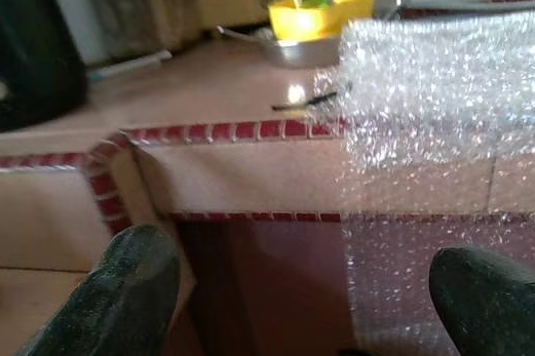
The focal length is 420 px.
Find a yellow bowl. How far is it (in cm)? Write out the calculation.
Location: (299, 25)
Opposite edges: (271, 24), (372, 4)
Span in the image = √((372 − 271)² + (24 − 4)²) = 103 px
Actual span ≈ 10.6 cm
Depth = focal length × actual span / span in the image = 420 × 10.6 / 103 = 43.2 cm
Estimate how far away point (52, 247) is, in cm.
37.0
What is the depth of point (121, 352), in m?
0.066
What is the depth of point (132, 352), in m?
0.071
